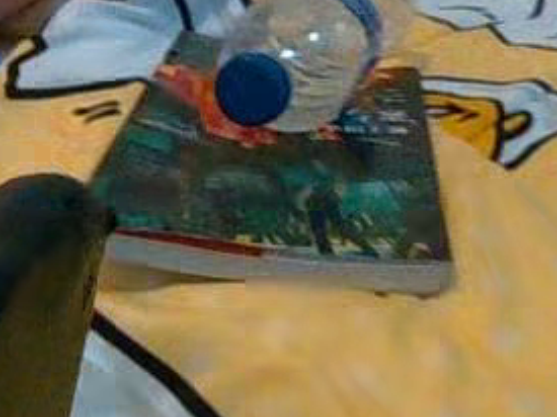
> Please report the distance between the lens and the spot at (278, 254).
From the lens, the spot at (278, 254) is about 308 mm away.
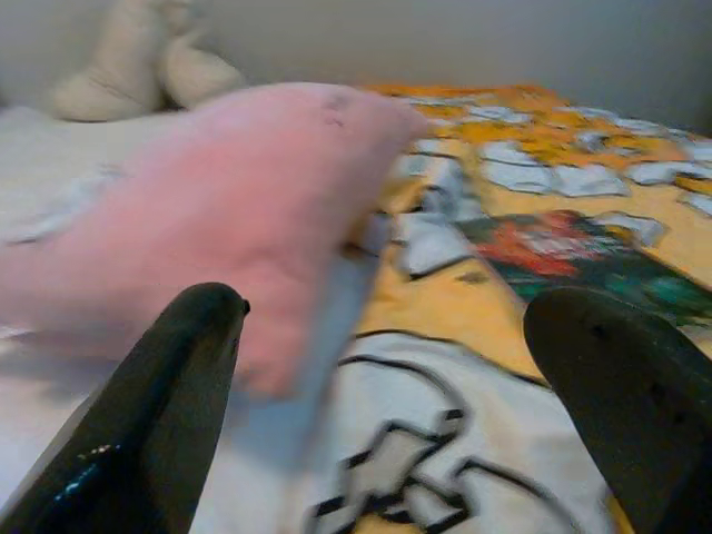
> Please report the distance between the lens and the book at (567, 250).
From the lens, the book at (567, 250) is about 396 mm away.
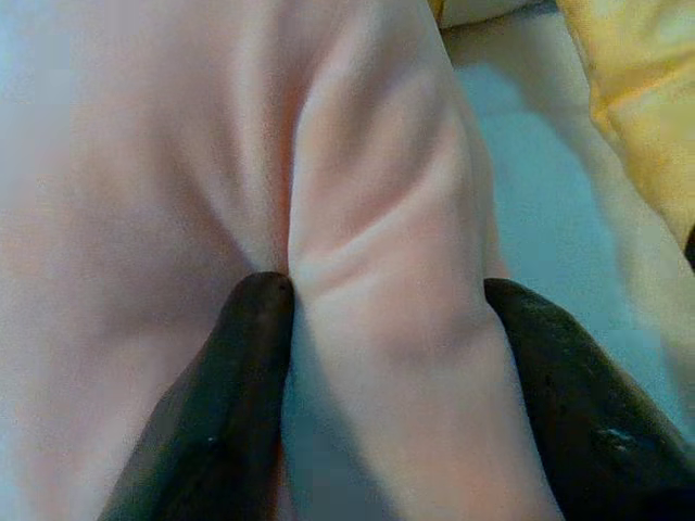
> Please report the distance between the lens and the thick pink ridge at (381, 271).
From the lens, the thick pink ridge at (381, 271) is about 81 mm away.
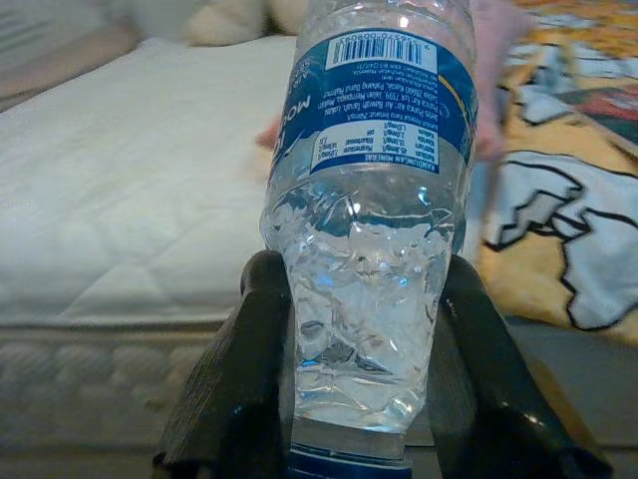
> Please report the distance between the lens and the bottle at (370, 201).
From the lens, the bottle at (370, 201) is about 86 mm away.
